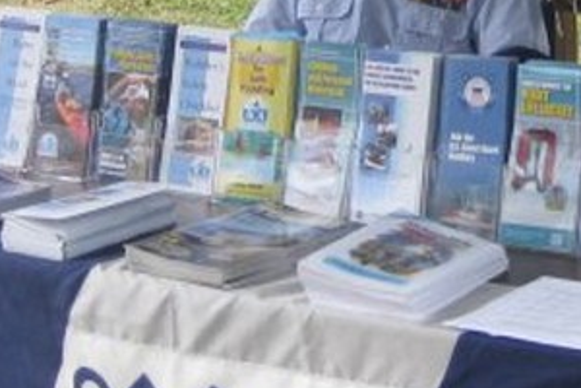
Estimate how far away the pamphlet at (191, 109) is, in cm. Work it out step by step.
Opposite edges: (205, 27), (185, 191)
Actual size ≈ 25.2 cm
Apparent size = √((205 − 185)² + (191 − 27)²) = 165 px
Focal length ≈ 1940 px
Depth = focal length × actual size ÷ apparent size = 1940 × 25.2 ÷ 165 = 296.3 cm
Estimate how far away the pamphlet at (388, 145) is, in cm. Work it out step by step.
Opposite edges: (402, 51), (386, 216)
Actual size ≈ 23.6 cm
Apparent size = √((402 − 386)² + (216 − 51)²) = 166 px
Depth = focal length × actual size ÷ apparent size = 1940 × 23.6 ÷ 166 = 275.8 cm
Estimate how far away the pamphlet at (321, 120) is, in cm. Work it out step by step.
Opposite edges: (333, 44), (314, 215)
Actual size ≈ 25.0 cm
Apparent size = √((333 − 314)² + (215 − 44)²) = 172 px
Depth = focal length × actual size ÷ apparent size = 1940 × 25.0 ÷ 172 = 282.0 cm
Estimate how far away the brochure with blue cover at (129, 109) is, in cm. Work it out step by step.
Opposite edges: (142, 19), (126, 181)
Actual size ≈ 25.1 cm
Apparent size = √((142 − 126)² + (181 − 19)²) = 163 px
Depth = focal length × actual size ÷ apparent size = 1940 × 25.1 ÷ 163 = 298.7 cm
